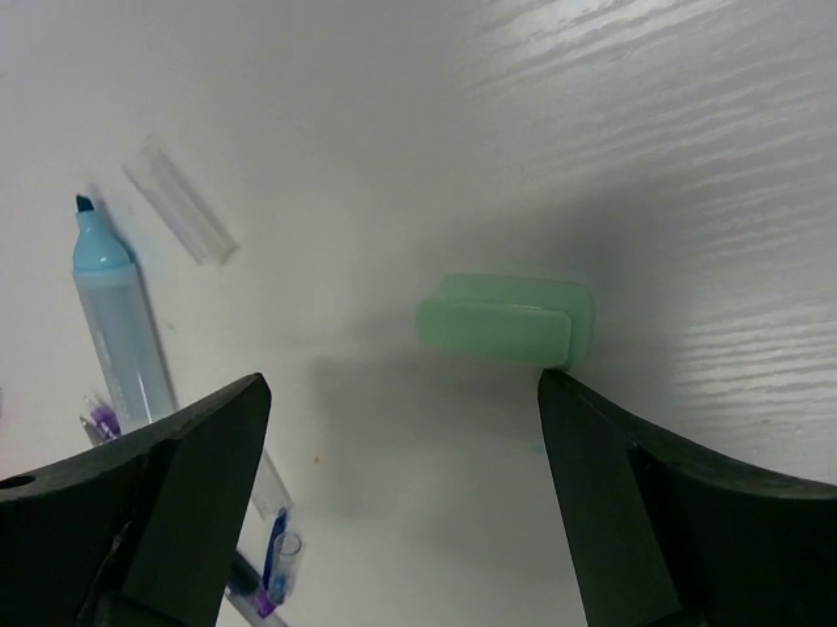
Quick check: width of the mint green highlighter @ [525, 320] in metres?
0.025
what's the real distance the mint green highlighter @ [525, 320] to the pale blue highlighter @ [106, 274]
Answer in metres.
0.148
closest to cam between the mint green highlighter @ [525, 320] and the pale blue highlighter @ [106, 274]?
mint green highlighter
